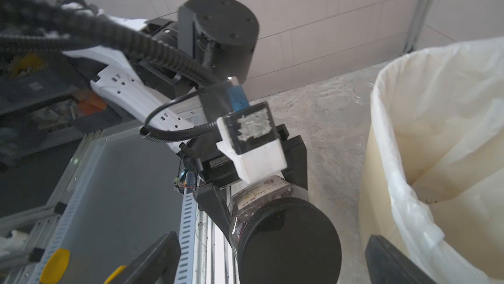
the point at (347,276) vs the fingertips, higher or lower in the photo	Lower.
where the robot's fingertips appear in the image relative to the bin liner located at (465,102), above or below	Below.
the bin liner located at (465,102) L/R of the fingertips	Right.
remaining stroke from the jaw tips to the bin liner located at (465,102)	18.7 cm.
